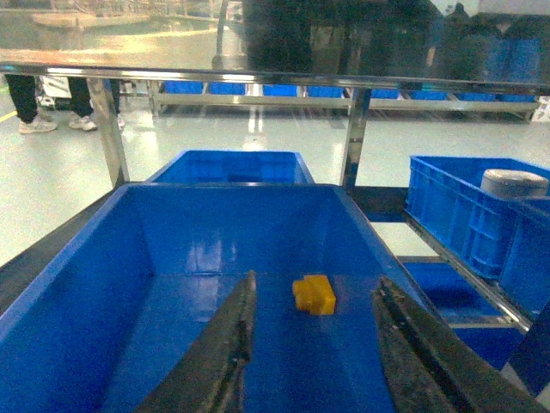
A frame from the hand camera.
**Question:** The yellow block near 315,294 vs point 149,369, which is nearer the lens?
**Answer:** point 149,369

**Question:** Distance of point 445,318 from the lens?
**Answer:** around 63.2 cm

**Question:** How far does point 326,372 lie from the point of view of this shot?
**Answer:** around 44.2 cm

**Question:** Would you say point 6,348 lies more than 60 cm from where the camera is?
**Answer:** nope

